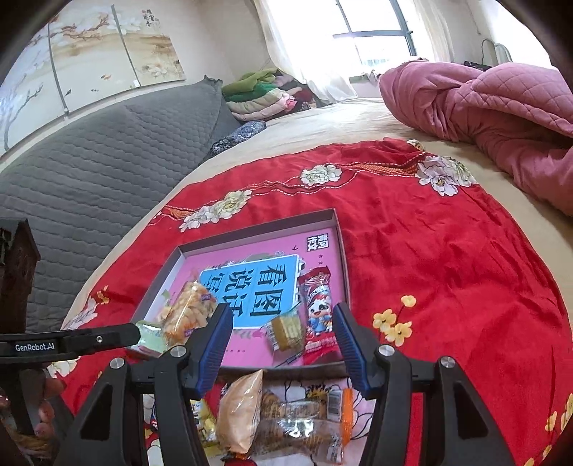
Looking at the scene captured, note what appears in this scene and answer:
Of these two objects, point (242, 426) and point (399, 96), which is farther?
point (399, 96)

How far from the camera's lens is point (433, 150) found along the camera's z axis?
43.0cm

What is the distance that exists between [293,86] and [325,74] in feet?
1.420

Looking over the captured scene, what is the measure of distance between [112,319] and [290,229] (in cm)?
38.4

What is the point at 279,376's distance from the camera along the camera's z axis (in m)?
0.168

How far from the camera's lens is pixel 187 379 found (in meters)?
0.064

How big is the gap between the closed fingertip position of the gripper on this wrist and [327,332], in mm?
58

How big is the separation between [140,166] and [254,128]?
2.607ft

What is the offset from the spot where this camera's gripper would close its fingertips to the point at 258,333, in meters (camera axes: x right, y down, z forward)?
(-0.029, 0.052, 0.096)

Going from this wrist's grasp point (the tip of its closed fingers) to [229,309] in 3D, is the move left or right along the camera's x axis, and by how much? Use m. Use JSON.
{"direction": "left", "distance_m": 0.031}

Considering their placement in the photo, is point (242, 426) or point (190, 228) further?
point (190, 228)

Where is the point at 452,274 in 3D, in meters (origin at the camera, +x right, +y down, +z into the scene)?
(0.192, 0.026, 0.196)

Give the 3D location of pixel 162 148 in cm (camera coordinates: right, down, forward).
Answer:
(-62.0, -51.7, 90.6)

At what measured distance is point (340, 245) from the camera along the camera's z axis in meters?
0.266

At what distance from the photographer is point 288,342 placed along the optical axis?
0.591 ft

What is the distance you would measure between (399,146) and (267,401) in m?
0.500

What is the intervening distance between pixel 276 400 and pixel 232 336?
0.106 metres

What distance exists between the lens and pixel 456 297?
17.6 centimetres

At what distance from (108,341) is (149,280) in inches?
11.03

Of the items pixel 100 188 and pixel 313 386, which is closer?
pixel 313 386

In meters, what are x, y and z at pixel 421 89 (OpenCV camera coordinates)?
(0.379, -0.444, 0.393)

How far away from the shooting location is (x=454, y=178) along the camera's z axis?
0.312 m

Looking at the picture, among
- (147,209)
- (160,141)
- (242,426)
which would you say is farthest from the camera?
(160,141)

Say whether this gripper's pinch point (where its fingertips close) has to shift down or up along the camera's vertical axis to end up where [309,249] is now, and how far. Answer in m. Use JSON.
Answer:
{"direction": "up", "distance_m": 0.039}

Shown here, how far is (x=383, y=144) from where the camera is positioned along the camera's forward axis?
0.422 m

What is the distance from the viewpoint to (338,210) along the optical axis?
34.5 cm

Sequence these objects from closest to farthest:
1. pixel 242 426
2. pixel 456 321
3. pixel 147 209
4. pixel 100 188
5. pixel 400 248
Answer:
pixel 242 426 < pixel 456 321 < pixel 400 248 < pixel 100 188 < pixel 147 209
